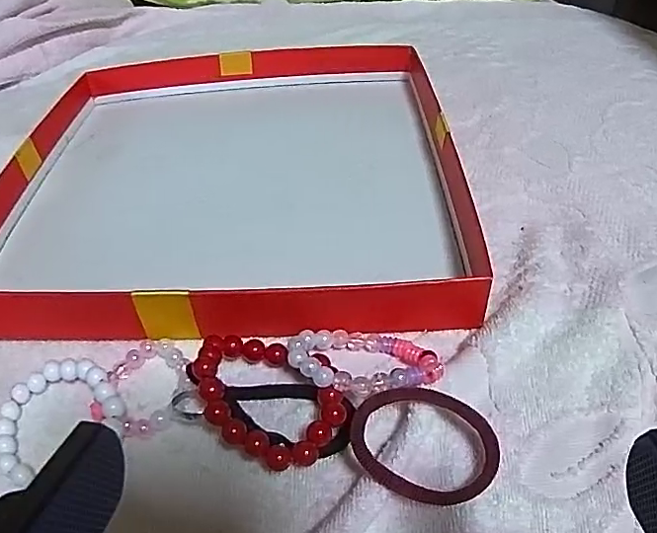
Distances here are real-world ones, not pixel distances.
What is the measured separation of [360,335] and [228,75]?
278mm

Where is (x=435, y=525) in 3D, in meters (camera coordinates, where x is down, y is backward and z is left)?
(0.090, -0.193, -0.036)

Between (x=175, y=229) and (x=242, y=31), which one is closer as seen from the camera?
(x=175, y=229)

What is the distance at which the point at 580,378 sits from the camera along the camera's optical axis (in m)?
0.24

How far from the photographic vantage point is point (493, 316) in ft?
0.87

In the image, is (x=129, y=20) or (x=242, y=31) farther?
(x=129, y=20)

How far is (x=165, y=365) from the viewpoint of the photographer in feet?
0.83

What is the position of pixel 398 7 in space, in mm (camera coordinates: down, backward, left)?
(-300, -655, -78)

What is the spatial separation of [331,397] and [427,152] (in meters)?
0.20

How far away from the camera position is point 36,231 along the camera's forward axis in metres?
0.33

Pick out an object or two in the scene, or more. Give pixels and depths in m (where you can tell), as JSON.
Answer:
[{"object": "red bead bracelet", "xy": [267, 400]}, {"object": "maroon hair band", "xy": [424, 447]}, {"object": "pale pink bead bracelet", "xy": [367, 355]}, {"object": "white bead bracelet", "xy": [54, 410]}, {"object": "shallow red tray", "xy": [211, 310], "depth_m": 0.249}]

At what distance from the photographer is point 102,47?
0.62 meters

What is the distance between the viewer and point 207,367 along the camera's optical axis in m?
0.22

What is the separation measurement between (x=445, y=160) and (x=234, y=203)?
4.84 inches

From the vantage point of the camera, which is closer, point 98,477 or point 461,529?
point 98,477

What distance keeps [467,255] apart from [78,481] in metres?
0.23

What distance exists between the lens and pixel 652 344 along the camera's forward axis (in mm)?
248

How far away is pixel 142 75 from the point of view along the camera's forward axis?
44.9 centimetres
